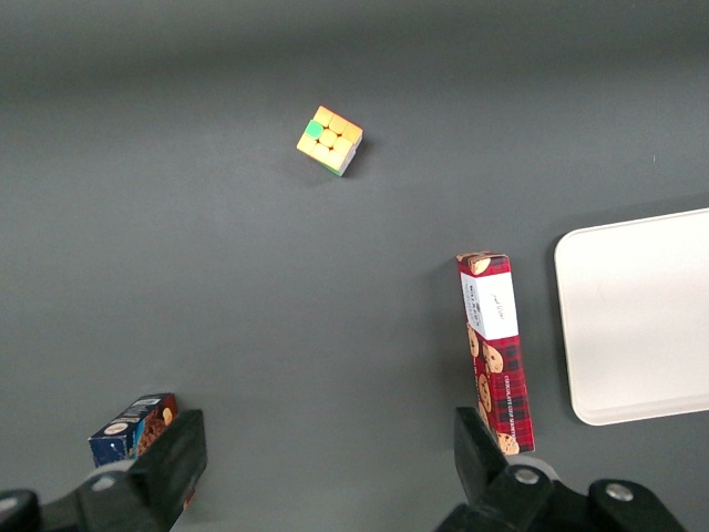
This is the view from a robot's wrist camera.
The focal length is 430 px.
**Can you measure the blue cookie box seen at (x=132, y=430) to point (x=208, y=20)?
A. 4730 mm B. 2254 mm C. 512 mm D. 1074 mm**
C

**i need the depth for the blue cookie box seen at (x=132, y=430)
A. 502 mm B. 234 mm**
A

**Determine the distance from point (x=373, y=242) to point (x=45, y=65).
A. 481 mm B. 230 mm C. 332 mm**
A

**How far does point (x=523, y=129) sit from point (x=383, y=45)?
A. 129 mm B. 205 mm**
B

**Checking: how far is point (x=658, y=115) from my camera right now?
A. 910 mm B. 537 mm**
B

